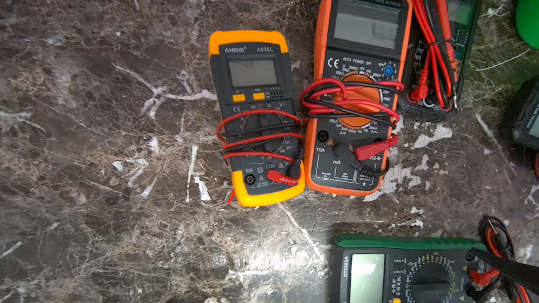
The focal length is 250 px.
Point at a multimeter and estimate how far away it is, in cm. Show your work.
Location: (391, 274)
Endpoints: (330, 278), (471, 283)
Size in the image = sqrt((471 - 330)**2 + (283 - 278)**2) = 141 px
Real size ~ 15.0 cm
Depth = focal length * real size / size in the image = 250 * 15.0 / 141 = 26.6 cm
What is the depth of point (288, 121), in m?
0.22
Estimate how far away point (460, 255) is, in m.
0.26
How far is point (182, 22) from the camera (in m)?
0.24
